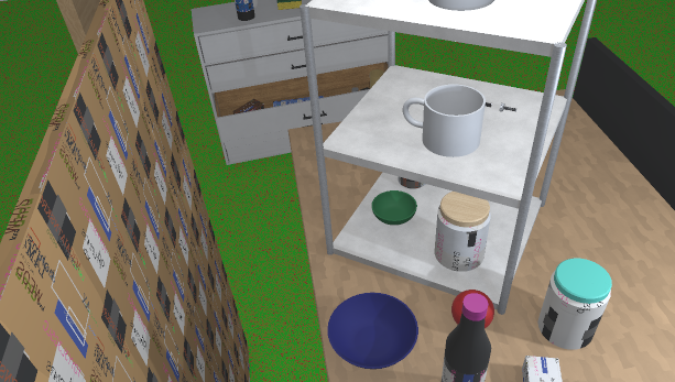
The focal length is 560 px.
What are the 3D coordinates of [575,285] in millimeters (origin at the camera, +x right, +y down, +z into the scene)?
(349, 140, 818)

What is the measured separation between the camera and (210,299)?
1.393 m

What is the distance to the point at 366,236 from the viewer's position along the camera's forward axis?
3.556 ft

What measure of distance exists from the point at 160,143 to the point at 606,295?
838 millimetres

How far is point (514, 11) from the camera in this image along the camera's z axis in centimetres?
70.2

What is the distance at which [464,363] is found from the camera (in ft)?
2.382

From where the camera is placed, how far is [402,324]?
922 millimetres

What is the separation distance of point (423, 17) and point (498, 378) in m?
0.549

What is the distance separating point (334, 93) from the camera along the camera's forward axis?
2.721 meters

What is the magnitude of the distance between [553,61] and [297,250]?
1.799 meters

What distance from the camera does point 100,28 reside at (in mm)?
841

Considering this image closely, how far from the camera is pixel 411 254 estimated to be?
104.0cm

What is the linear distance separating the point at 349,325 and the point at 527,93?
0.515m

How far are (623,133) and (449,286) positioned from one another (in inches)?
25.09

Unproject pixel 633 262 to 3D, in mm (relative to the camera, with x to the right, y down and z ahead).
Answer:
(537, 131, 1014)

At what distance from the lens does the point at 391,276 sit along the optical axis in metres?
1.023

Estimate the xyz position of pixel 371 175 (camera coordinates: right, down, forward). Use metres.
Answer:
(0.076, -0.034, 1.248)
